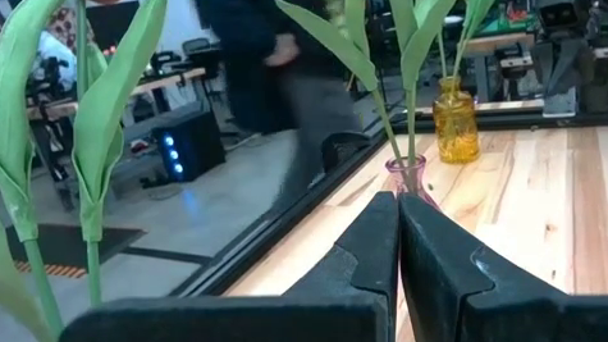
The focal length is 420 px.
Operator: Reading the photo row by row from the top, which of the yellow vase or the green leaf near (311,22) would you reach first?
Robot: The green leaf
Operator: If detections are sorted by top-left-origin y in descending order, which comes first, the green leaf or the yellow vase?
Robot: The yellow vase
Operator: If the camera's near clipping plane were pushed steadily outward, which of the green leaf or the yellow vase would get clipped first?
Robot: The green leaf
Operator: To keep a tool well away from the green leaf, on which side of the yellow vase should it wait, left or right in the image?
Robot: Right
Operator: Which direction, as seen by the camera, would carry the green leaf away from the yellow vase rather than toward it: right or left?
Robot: Left
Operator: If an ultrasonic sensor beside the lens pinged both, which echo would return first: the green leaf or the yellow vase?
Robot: The green leaf
